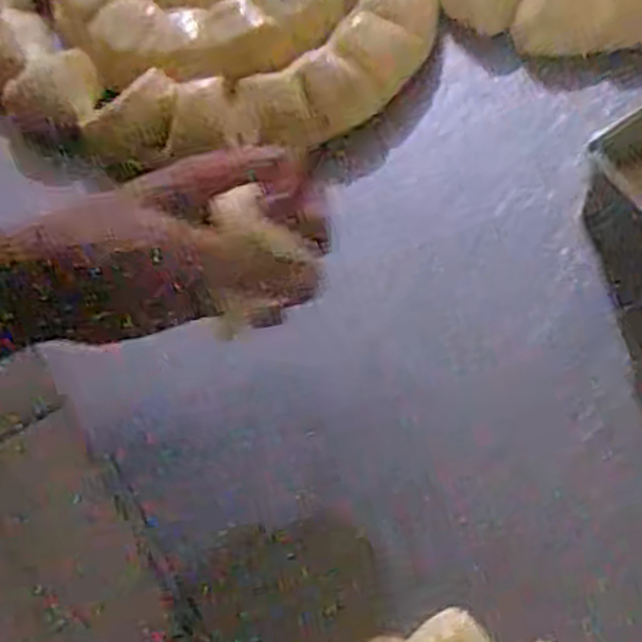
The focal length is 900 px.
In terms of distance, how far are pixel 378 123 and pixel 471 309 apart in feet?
0.435

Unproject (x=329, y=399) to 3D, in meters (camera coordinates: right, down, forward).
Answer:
(0.005, 0.038, 0.443)

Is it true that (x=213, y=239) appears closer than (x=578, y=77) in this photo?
Yes

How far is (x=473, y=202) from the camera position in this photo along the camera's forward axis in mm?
486

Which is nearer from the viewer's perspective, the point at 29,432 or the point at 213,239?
the point at 213,239

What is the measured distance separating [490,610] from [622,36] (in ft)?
1.122

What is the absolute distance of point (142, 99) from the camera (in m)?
0.525

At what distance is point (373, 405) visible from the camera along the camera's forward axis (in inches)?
17.43

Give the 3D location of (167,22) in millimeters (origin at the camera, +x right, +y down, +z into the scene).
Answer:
(-86, -173, 543)

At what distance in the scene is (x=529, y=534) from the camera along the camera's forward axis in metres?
0.415

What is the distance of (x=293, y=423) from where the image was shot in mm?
439

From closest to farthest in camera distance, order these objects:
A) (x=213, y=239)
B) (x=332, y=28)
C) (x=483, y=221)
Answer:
1. (x=213, y=239)
2. (x=483, y=221)
3. (x=332, y=28)

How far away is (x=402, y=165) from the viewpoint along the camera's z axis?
501mm

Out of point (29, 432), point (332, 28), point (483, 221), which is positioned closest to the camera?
point (29, 432)

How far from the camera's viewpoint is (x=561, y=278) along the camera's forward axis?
457 mm

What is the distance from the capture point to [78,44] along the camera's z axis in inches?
22.31

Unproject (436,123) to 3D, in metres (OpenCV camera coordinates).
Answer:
(0.067, -0.113, 0.510)

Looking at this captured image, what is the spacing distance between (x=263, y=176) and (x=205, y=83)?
176mm

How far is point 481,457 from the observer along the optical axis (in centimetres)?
43.0

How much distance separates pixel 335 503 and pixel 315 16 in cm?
28.9

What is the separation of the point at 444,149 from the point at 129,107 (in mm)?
179

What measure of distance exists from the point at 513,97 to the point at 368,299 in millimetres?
157

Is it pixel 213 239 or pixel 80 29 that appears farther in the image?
pixel 80 29
